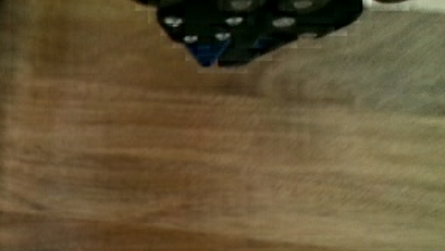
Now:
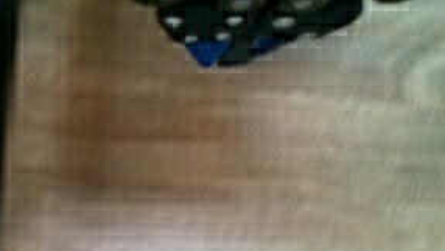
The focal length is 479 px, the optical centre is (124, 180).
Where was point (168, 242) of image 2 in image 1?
[95, 191]
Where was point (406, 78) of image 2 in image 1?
[259, 81]
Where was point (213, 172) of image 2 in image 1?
[127, 144]
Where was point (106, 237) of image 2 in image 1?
[52, 189]
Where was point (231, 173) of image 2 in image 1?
[138, 145]
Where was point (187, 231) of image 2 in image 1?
[108, 184]
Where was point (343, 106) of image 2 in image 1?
[215, 100]
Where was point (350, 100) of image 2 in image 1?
[220, 96]
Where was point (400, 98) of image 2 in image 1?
[254, 95]
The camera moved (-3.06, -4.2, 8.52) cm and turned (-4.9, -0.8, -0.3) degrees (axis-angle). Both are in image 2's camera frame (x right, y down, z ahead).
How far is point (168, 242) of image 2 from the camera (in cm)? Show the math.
Match in image 1: (95, 191)
Lens distortion: small
With the camera's turn undone = (95, 191) rotated by (4.9, 0.8, 0.3) degrees = (102, 150)
Parallax in y = 150 - 242 = -92 px
Pixels from centre = 150 - 180 = -30 px
Depth = (focal length * move down - pixels from centre * move ahead) / parallax = (479 * (-4.2) - (-30) * 8.52) / (-92) = (-2011.8 - (-255.6)) / (-92) = -1756.2 / (-92) = 19.1 cm
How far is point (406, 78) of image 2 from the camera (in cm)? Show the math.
Match in image 1: (259, 81)
Lens distortion: small
With the camera's turn undone = (259, 81) rotated by (4.9, 0.8, 0.3) degrees = (270, 38)
Parallax in x = 270 - 406 = -136 px
Pixels from centre = 270 - 124 = 146 px
Depth = (focal length * move right - pixels from centre * move ahead) / parallax = (479 * (-3.06) - 146 * 8.52) / (-136) = (-1465.74 - 1243.92) / (-136) = -2709.66 / (-136) = 19.9 cm
